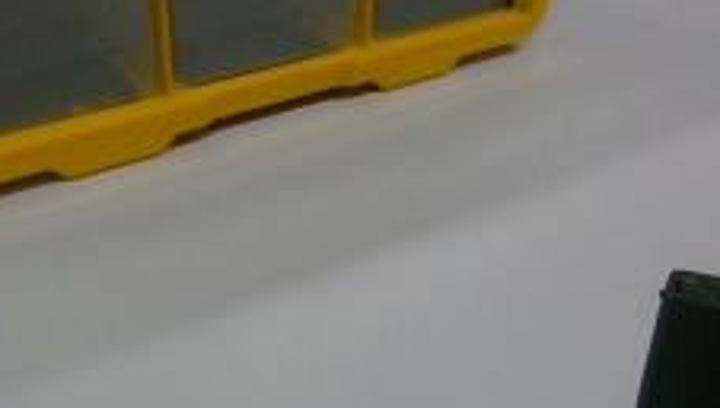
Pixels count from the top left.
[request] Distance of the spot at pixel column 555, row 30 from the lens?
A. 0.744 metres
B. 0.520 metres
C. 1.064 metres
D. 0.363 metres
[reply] B.
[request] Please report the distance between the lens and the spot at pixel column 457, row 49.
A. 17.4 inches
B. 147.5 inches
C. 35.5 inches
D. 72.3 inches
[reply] A.
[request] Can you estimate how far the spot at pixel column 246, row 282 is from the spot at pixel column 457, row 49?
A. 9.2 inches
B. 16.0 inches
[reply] A.
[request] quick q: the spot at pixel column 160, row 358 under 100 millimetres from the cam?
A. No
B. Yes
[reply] A.
